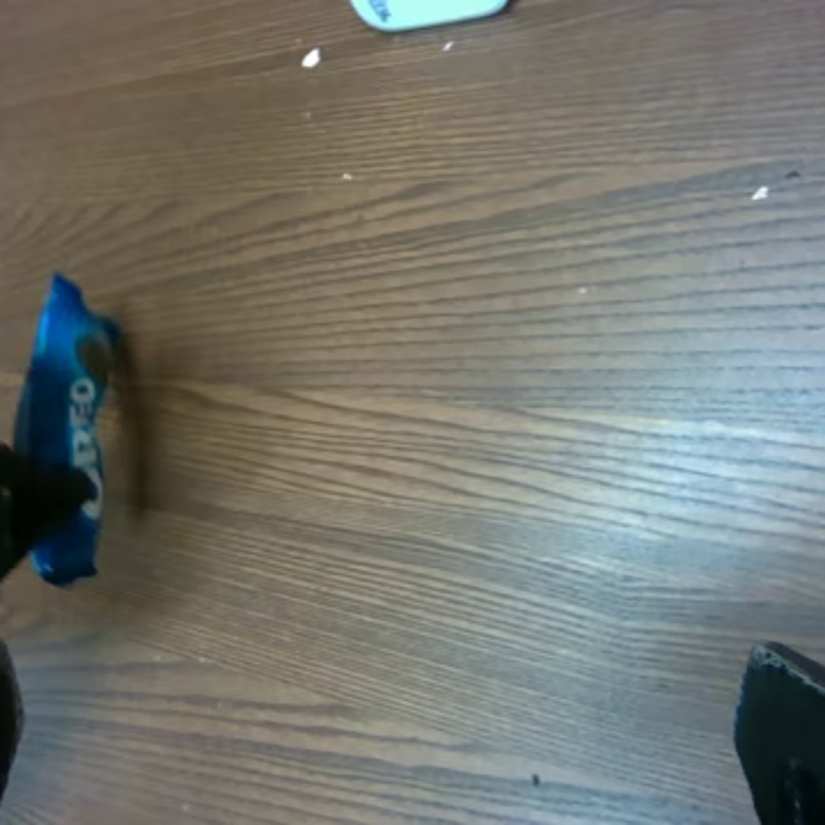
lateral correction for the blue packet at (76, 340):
left
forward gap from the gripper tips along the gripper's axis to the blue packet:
0.34m
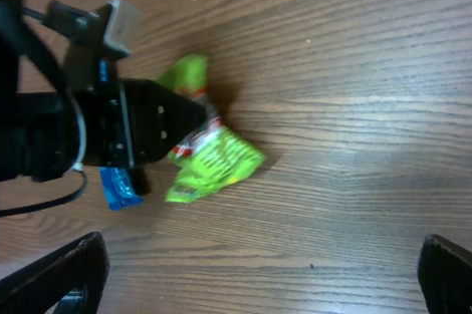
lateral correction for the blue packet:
left
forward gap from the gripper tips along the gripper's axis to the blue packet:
0.27m
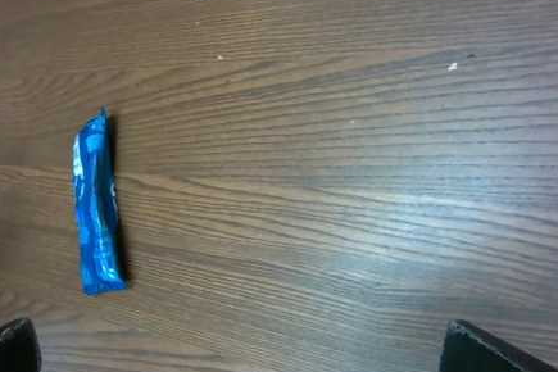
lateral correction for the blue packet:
left
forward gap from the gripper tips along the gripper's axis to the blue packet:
0.31m
